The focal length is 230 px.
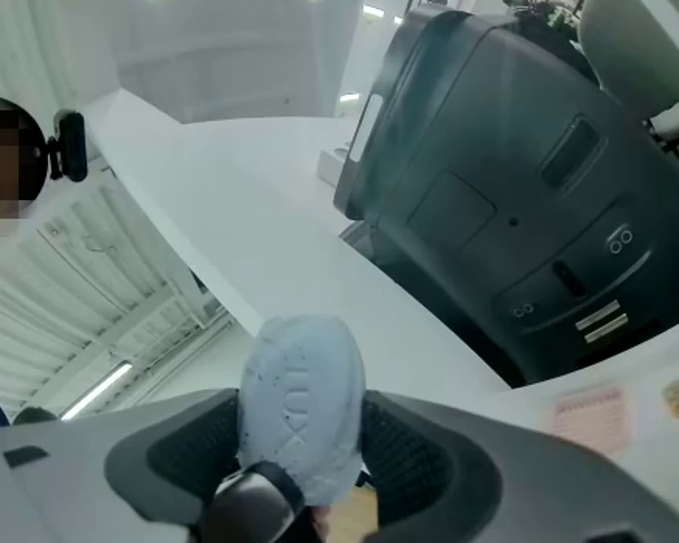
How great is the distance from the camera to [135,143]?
1.633ft

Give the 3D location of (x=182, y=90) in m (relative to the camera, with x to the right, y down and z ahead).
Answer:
(-2.118, -2.613, 2.385)

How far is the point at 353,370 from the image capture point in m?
0.097

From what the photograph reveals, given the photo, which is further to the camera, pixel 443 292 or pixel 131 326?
pixel 131 326

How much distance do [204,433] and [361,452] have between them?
0.066 metres

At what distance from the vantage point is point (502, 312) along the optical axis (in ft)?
1.574

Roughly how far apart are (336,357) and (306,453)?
41 millimetres

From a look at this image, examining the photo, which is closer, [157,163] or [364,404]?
[364,404]

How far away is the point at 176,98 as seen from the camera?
239.3 cm

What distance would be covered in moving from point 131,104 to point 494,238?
131.3cm

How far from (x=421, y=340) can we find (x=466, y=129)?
0.379 metres

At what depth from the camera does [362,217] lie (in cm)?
61.1

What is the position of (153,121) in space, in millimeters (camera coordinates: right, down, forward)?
(-618, -528, 573)

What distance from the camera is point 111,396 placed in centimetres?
243.3

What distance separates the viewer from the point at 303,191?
2044 millimetres

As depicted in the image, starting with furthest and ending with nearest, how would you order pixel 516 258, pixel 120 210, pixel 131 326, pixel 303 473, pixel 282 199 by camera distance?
1. pixel 131 326
2. pixel 120 210
3. pixel 282 199
4. pixel 516 258
5. pixel 303 473

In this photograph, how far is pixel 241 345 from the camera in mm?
3485

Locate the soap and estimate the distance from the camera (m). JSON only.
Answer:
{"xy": [300, 393], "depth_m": 0.086}
